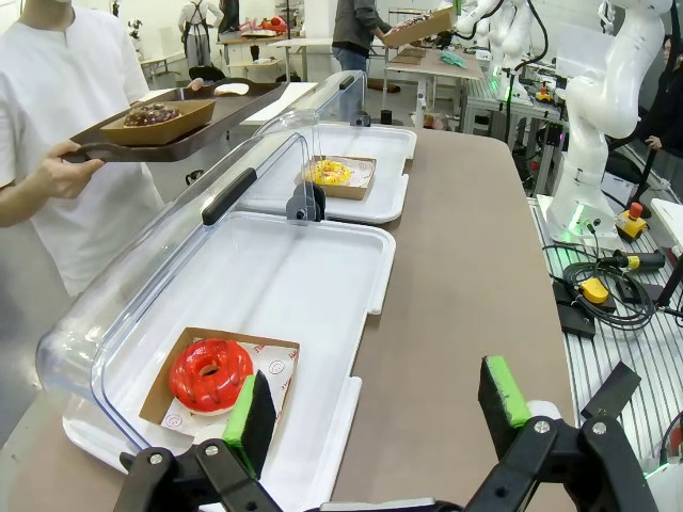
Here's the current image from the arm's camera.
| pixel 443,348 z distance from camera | 17.8 inches |
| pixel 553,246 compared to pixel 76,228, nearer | pixel 76,228 |
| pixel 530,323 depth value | 18.8 inches |
